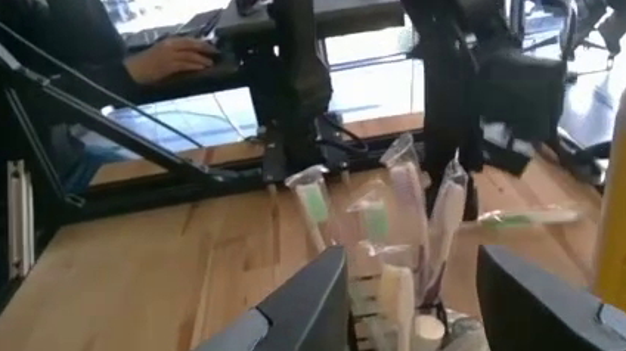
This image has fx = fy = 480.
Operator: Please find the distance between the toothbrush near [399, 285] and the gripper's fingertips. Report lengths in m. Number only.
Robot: 0.140
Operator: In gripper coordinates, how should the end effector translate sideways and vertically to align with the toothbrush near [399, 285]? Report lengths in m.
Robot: 0.002 to the right, 0.081 down
